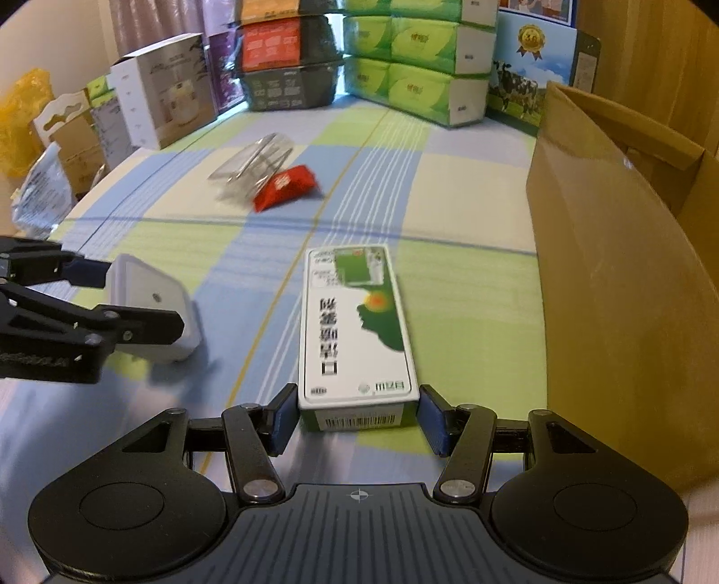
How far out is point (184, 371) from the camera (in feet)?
0.639

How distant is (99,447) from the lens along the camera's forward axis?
156 mm

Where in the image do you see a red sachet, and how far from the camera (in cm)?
(286, 187), 29.9 cm

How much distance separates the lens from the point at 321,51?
0.426 m

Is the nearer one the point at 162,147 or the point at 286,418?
the point at 286,418

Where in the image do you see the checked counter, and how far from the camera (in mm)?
[468, 288], 234 mm

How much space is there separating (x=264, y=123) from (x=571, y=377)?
53.6 centimetres

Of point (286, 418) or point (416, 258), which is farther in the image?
point (416, 258)

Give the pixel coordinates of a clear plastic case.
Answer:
(252, 169)

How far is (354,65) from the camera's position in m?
0.491

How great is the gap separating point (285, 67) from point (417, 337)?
0.490 meters

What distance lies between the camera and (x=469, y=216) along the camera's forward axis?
0.290 metres

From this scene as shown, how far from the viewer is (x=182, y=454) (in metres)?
0.064

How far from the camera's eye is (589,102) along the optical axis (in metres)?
0.217

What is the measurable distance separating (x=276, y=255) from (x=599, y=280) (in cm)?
22.5

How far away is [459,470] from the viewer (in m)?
0.064

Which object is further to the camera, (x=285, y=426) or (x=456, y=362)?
(x=456, y=362)

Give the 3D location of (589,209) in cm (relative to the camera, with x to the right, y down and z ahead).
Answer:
(12.3, -5.4, 14.2)

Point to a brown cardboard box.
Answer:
(620,279)

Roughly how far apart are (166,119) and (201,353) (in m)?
0.460

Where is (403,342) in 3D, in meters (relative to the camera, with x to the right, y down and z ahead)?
(0.021, 0.014, 0.151)
